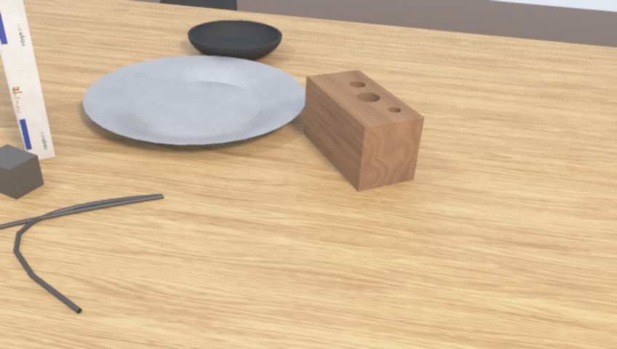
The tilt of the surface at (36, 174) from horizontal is 90 deg.
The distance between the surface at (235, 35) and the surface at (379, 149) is 43.7 cm.
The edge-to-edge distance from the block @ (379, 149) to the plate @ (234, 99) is 1.0 cm.
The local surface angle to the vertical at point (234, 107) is 90 deg.
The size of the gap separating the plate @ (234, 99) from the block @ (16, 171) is 8.2 cm.
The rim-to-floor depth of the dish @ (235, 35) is 2.1 cm.
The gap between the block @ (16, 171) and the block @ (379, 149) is 25.8 cm.
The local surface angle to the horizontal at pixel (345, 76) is 0 deg.
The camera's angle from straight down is 59 deg.
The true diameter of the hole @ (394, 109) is 1.2 cm.
